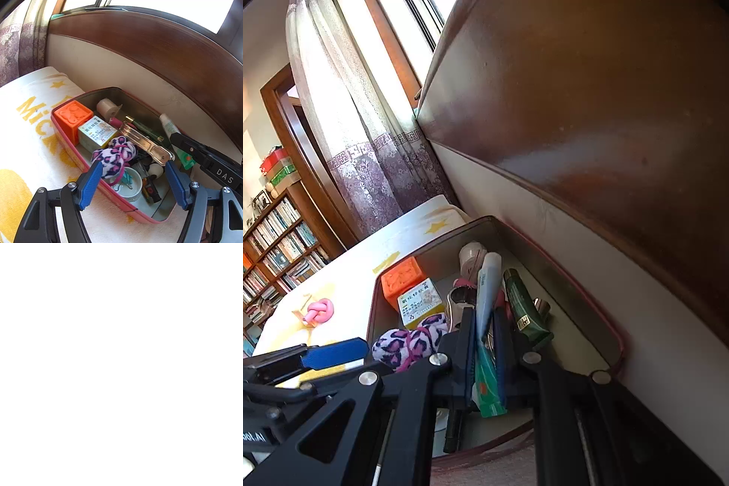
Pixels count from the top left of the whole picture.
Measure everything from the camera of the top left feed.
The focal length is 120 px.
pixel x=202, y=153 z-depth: 101 millimeters
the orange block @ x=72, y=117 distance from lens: 180 millimeters
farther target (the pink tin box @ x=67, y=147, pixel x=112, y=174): the pink tin box @ x=67, y=147
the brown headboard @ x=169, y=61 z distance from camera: 169 millimeters
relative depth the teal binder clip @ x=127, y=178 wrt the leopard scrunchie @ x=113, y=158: 26 millimeters
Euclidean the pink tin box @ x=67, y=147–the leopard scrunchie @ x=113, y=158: 81 millimeters
